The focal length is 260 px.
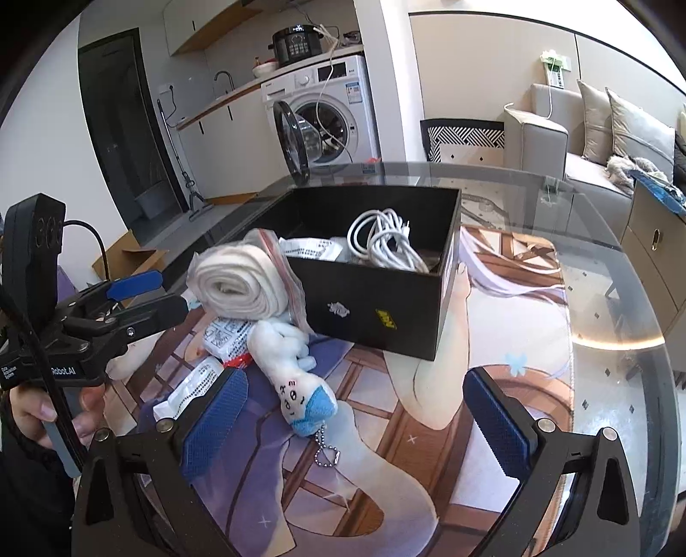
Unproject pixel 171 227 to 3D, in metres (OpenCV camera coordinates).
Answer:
(-1.650, -0.622, 1.867)

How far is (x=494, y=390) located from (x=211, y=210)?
2.475 metres

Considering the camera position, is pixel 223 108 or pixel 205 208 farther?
pixel 205 208

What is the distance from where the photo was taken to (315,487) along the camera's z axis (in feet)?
0.392

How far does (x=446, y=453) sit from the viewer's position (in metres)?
0.123

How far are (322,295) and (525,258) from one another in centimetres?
20.6

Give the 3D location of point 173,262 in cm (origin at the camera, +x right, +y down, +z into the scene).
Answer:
(-32.9, -6.3, 38.8)

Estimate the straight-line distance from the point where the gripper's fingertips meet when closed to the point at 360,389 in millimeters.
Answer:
42

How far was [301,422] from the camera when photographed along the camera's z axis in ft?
0.442

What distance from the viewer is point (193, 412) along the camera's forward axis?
6.8 centimetres

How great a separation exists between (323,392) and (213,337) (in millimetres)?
111

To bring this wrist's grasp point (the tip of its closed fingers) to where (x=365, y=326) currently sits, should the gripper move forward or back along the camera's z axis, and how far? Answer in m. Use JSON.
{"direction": "forward", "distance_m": 0.042}

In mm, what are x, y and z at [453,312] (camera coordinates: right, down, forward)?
(76, 13, 196)

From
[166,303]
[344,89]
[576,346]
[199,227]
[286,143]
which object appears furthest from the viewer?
[199,227]

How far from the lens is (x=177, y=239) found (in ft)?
5.649

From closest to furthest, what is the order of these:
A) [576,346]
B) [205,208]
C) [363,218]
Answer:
1. [576,346]
2. [363,218]
3. [205,208]

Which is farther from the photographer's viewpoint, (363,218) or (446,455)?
(363,218)

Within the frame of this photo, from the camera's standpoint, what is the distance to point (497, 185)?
1.447 feet

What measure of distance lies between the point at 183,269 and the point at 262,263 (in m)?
0.305

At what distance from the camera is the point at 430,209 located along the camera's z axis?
21.3 centimetres

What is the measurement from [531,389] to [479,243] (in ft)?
0.555

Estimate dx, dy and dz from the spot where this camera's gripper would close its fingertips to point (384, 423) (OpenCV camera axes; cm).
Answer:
(1.6, 3.9, 1.5)

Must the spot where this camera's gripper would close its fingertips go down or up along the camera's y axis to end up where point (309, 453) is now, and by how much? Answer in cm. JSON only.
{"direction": "down", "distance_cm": 5.8}

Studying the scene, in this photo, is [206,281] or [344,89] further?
[344,89]

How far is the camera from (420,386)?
0.157m

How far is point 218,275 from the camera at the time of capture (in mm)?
162

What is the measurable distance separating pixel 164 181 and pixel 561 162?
305.5cm
